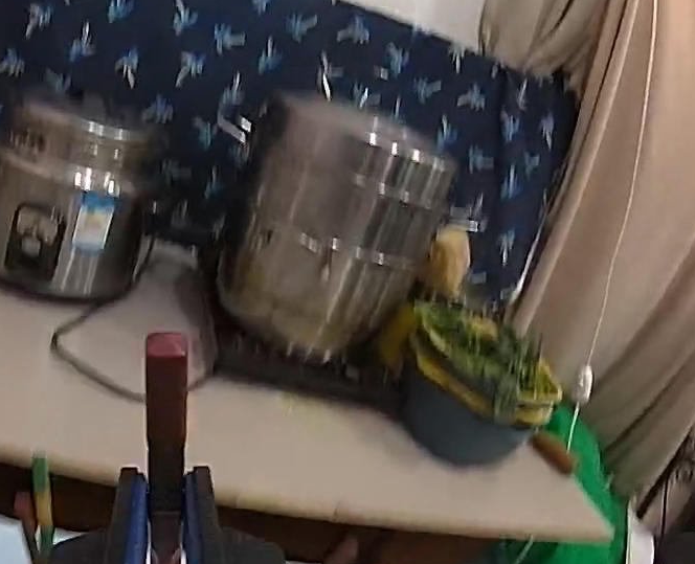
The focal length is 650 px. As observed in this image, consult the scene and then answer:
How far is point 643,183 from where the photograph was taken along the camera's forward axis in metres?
1.145

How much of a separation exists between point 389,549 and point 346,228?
476 millimetres

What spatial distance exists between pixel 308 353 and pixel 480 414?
0.244 m

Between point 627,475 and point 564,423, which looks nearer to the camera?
point 564,423

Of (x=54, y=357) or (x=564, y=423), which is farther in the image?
(x=564, y=423)

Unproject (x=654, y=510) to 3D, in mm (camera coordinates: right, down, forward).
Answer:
(765, 506, 1343)

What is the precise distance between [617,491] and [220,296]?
1.059 m

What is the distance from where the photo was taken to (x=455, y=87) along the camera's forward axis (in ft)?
3.787

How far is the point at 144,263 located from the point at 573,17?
940mm

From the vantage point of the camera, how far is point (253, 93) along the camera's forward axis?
1049 mm

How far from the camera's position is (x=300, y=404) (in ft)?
2.763

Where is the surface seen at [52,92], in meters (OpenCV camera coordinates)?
(-0.389, -0.268, 0.787)

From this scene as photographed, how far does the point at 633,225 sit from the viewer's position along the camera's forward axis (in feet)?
3.859

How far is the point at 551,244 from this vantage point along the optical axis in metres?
1.193

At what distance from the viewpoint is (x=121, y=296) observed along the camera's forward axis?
35.86 inches

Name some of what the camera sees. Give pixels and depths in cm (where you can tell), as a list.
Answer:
- dark red chopstick (165,413)
- steel steamer pot (338,241): 78.7 cm
- rice cooker (66,209): 74.5 cm

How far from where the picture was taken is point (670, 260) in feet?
4.017

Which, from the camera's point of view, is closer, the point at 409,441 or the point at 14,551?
the point at 14,551
